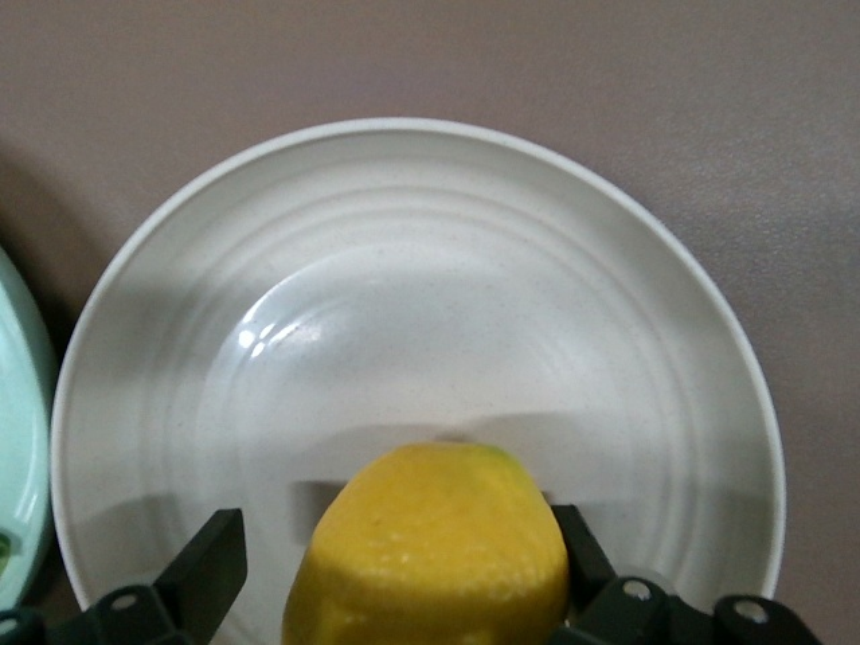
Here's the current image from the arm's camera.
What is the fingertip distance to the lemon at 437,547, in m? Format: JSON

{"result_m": 0.060}

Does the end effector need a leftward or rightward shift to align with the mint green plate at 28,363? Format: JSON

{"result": "left"}

